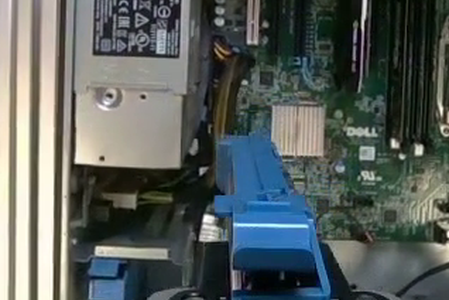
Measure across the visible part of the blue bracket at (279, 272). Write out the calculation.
Real span ~ 1.9 cm
Edge pixels: (234, 278), (323, 267)
Span in the image = sqrt((323 - 234)**2 + (278 - 267)**2) = 90 px
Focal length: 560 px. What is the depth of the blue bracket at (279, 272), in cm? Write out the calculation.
Distance from the camera = focal length * real span / span in the image = 560 * 1.9 / 90 = 11.8 cm
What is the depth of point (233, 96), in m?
0.39
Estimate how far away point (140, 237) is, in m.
0.37
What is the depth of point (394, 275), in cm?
48.8
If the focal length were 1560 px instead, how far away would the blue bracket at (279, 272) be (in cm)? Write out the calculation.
Distance from the camera = focal length * real span / span in the image = 1560 * 1.9 / 90 = 32.9 cm
